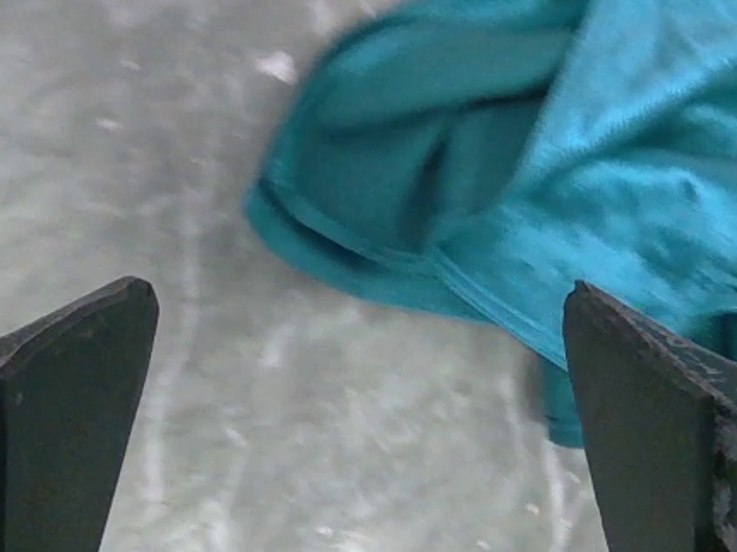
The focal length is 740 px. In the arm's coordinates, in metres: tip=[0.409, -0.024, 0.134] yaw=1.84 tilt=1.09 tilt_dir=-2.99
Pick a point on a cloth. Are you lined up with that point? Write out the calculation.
Cloth: at (597, 120)
Where the gripper would land if lowered vertically: (297, 316)
Offset right in the image ≈ 0.090 m
Offset up in the image ≈ 0.062 m
Image right, in the arm's axes = (cos(yaw), sin(yaw)) = (cos(1.84), sin(1.84)) = (-0.266, 0.964)
Image up, in the arm's axes = (-sin(yaw), cos(yaw)) = (-0.964, -0.266)
Move = offset right * image right + offset up * image up = 0.090 * (-0.266, 0.964) + 0.062 * (-0.964, -0.266) = (-0.084, 0.070) m
Target = tip + move = (0.409, -0.024) + (-0.084, 0.070) = (0.325, 0.046) m
Distance to move = sqrt((-0.084)^2 + 0.070^2) = 0.109 m
Lined up (within 0.02 m)? 0.109 >= 0.02, so no
